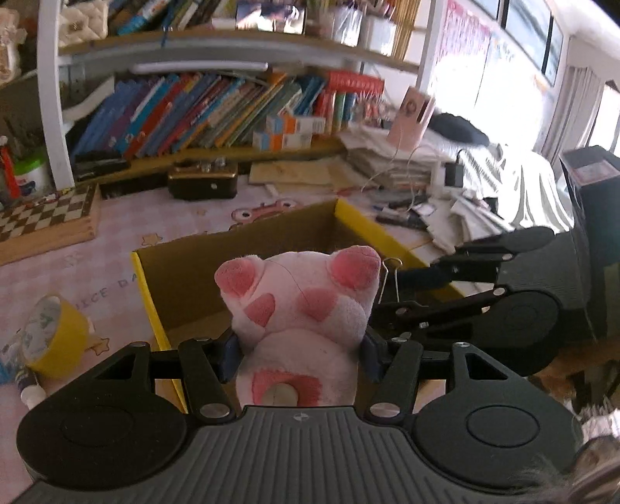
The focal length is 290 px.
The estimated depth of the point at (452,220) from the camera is 54.0 cm.
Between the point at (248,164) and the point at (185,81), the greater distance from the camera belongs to the point at (248,164).
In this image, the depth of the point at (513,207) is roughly 146.6 cm.
